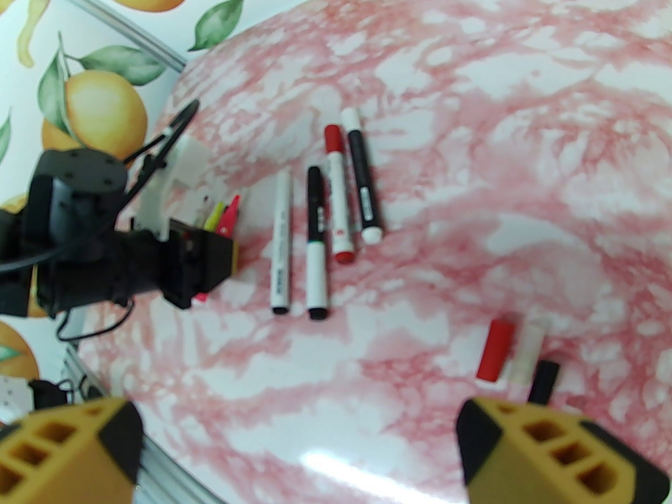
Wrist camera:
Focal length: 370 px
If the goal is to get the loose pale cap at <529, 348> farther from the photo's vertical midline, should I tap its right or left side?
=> left
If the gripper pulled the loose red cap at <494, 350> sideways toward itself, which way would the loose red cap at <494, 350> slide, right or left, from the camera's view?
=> left
